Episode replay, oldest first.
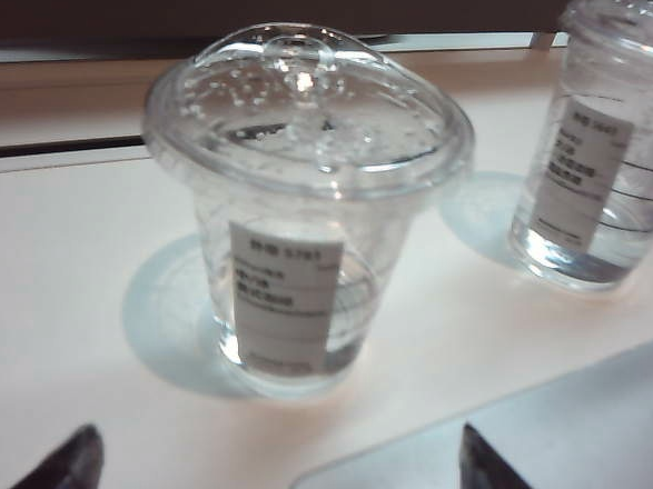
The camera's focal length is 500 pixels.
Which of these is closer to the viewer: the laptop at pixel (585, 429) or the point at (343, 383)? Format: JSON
{"value": "laptop at pixel (585, 429)"}
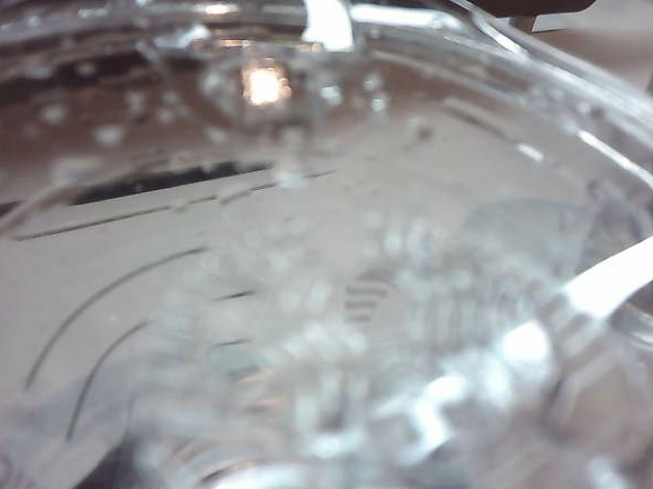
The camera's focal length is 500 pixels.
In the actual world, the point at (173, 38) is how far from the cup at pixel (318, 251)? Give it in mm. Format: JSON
{"value_mm": 192}
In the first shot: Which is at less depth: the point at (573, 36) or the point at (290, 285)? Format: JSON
{"value": "point at (290, 285)"}
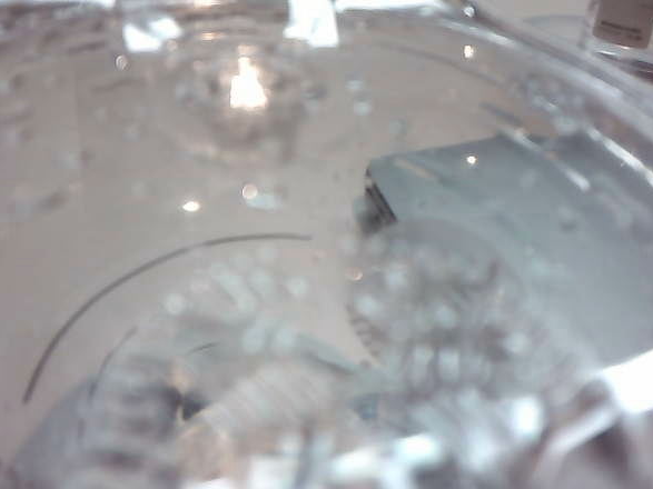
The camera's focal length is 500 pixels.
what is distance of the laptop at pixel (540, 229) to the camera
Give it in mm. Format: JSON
{"value_mm": 208}
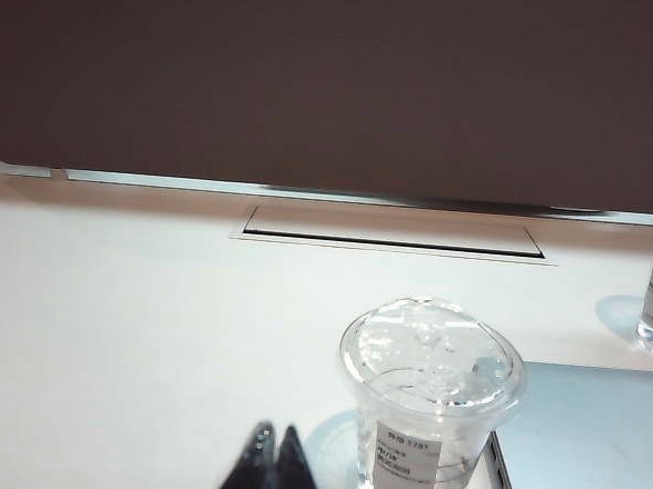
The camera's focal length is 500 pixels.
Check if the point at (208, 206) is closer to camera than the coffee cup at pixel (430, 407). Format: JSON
{"value": false}
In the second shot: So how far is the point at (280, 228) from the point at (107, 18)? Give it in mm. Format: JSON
{"value_mm": 209}
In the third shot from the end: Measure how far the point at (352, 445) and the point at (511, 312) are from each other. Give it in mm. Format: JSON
{"value_mm": 90}
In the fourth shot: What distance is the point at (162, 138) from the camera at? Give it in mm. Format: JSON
{"value_mm": 720}
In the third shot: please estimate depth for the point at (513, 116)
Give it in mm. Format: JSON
{"value_mm": 282}
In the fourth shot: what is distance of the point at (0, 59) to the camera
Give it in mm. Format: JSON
{"value_mm": 681}
